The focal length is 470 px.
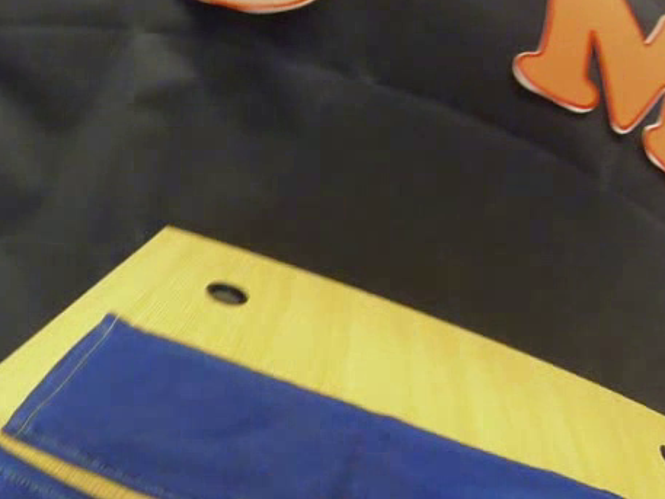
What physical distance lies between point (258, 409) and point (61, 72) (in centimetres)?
61.0

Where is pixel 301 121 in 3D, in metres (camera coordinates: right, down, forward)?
(-0.030, -0.202, 0.643)

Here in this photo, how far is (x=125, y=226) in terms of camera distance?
0.72 metres

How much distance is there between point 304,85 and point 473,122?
0.767ft

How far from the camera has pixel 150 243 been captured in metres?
0.67

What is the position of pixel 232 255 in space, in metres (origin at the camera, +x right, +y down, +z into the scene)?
(-0.156, 0.010, 0.715)

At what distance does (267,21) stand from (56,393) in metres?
0.57

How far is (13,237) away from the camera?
638 millimetres

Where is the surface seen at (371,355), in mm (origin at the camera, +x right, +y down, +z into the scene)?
(55, 146, 581)

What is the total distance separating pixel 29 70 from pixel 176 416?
621 mm

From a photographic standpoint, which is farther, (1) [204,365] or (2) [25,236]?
(2) [25,236]

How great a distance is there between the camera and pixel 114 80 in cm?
61.3

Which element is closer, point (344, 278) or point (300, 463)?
point (300, 463)

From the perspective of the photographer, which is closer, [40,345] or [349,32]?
[40,345]

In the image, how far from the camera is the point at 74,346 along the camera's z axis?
38.4 centimetres

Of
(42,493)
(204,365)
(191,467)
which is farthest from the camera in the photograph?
(204,365)

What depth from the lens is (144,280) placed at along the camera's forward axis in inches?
22.03

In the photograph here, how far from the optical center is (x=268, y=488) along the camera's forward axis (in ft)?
1.06

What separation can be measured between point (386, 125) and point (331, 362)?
1.157ft

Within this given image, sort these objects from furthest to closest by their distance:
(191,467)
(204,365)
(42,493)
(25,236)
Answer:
(25,236), (204,365), (191,467), (42,493)

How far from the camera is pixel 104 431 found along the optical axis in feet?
1.00

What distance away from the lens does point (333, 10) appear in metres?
0.54

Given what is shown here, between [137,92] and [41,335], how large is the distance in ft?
1.46
